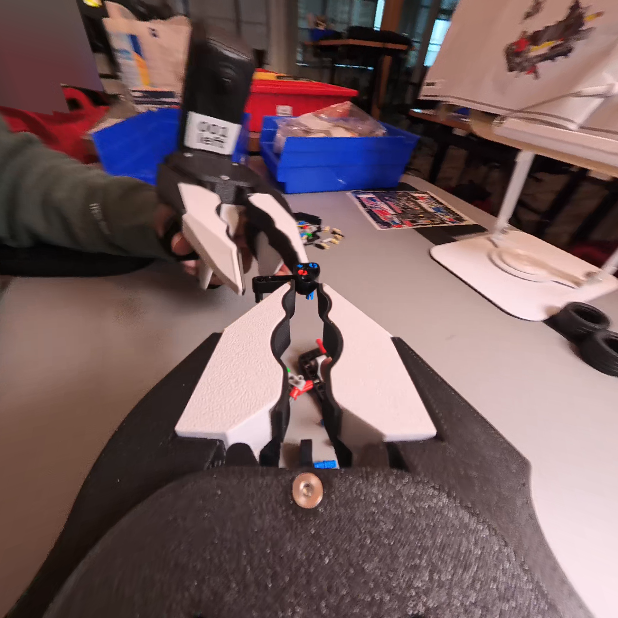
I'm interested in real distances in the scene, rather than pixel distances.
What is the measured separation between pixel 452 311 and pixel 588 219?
1.854 m

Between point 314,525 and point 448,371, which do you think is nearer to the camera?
point 314,525

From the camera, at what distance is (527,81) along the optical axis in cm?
28.7

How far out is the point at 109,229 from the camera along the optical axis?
0.924 ft

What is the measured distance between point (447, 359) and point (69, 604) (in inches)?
10.87

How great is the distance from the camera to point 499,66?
308 millimetres

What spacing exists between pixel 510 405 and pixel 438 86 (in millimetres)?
434

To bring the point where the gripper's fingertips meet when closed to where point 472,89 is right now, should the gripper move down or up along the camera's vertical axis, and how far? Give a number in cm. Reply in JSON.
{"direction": "up", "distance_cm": 26.6}

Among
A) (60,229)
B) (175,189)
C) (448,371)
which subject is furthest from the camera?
(60,229)

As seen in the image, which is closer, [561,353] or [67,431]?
[67,431]

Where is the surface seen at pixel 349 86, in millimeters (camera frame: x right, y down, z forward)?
(657, -3642, 4248)

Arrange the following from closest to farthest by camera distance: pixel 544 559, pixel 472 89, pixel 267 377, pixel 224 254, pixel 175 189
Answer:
1. pixel 544 559
2. pixel 267 377
3. pixel 224 254
4. pixel 175 189
5. pixel 472 89

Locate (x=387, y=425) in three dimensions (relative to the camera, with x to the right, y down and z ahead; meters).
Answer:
(0.020, 0.029, 0.065)

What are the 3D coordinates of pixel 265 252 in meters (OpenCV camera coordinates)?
(-0.036, -0.046, 0.214)

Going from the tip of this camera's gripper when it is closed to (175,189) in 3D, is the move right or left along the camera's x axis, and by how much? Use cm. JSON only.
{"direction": "left", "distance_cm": 9.3}

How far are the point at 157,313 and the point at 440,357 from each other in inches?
11.53

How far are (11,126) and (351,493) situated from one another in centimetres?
103.9

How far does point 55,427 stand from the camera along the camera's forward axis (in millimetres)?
187

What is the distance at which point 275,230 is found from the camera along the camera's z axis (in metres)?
0.190

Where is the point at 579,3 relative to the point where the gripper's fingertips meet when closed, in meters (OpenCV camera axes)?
(0.262, -0.282, 0.099)

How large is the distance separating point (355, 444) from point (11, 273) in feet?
1.411

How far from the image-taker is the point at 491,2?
1.043ft

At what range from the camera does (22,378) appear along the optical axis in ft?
0.698

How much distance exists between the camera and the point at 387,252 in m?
0.393

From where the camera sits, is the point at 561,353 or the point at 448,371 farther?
the point at 561,353

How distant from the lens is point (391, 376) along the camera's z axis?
0.258ft

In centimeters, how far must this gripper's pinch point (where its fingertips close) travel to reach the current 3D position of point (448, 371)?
17.5
